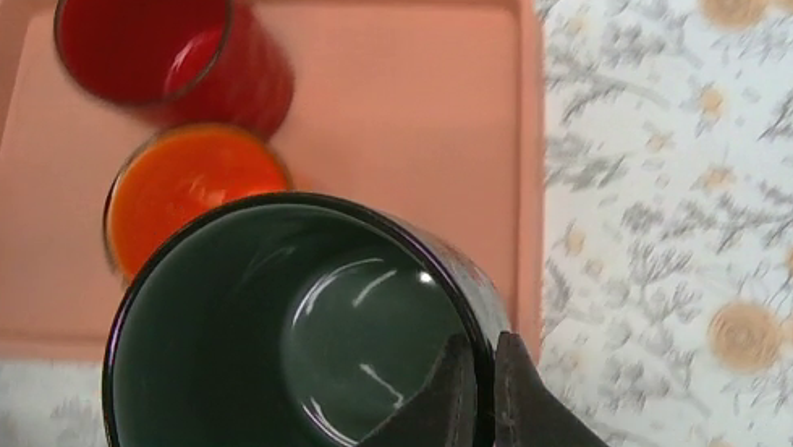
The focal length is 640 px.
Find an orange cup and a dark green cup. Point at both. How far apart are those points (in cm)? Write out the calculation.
Orange cup: pixel (196, 167), depth: about 30.0 cm
Dark green cup: pixel (293, 316), depth: about 18.7 cm
Difference in the image plane: about 10.3 cm
Depth difference = 30.0 - 18.7 = 11.3 cm
Distance = sqrt(difference in the image plane^2 + depth difference^2) = sqrt(10.3^2 + 11.3^2) = 15.3 cm
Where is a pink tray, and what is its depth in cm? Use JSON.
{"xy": [416, 122], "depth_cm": 36.8}
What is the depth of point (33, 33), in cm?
40.0
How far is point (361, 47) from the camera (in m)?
0.379
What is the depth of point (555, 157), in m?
0.375
